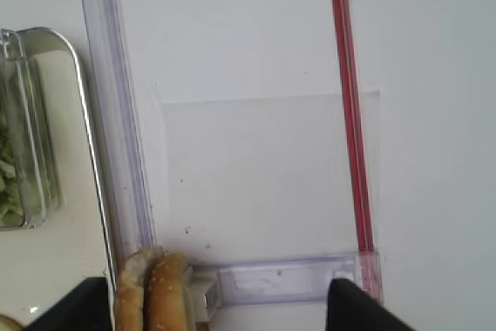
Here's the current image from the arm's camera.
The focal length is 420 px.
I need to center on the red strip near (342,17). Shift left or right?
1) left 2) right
2
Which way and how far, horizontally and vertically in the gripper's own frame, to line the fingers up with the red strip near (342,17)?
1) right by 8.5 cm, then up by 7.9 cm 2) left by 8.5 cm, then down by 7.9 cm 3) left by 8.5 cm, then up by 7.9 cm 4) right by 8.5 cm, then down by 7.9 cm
1
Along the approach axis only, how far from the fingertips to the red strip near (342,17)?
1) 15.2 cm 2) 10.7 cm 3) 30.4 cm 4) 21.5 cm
4
